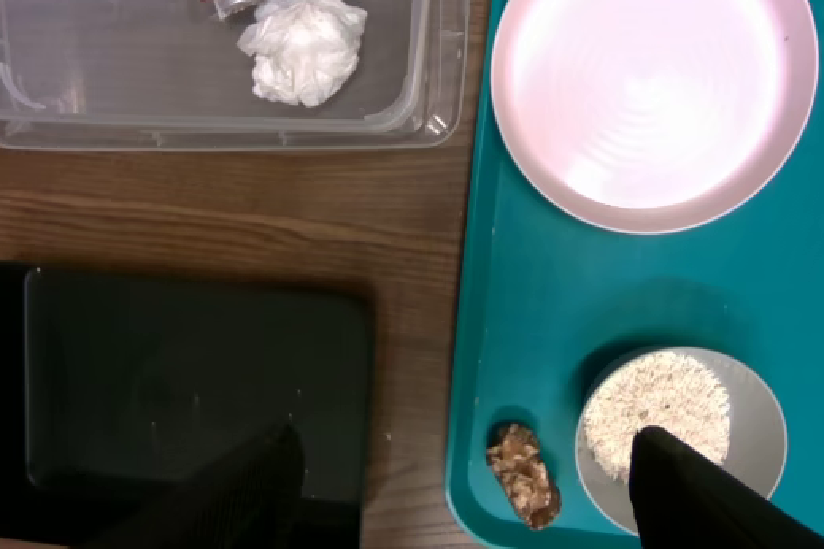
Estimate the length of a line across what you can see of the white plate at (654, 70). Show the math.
Actual size ≈ 18.5 cm
Edge pixels: (494, 105), (810, 105)
Apparent size = 810 - 494 = 316 px
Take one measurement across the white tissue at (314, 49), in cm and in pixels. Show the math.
Actual size ≈ 7.3 cm
Edge pixels: (241, 36), (358, 58)
Apparent size = √((358 - 241)² + (58 - 36)²) = 119 px
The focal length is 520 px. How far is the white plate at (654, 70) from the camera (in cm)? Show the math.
Depth = focal length × actual size / apparent size = 520 × 18.5 / 316 = 30.4 cm
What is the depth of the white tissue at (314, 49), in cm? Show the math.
Depth = focal length × actual size / apparent size = 520 × 7.3 / 119 = 31.9 cm
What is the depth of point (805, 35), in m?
0.294
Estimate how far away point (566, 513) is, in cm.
35.6
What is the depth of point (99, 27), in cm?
33.5
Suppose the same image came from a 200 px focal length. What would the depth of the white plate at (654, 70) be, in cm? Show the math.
Depth = focal length × actual size / apparent size = 200 × 18.5 / 316 = 11.7 cm
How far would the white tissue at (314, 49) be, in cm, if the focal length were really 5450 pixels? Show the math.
Depth = focal length × actual size / apparent size = 5450 × 7.3 / 119 = 334.3 cm
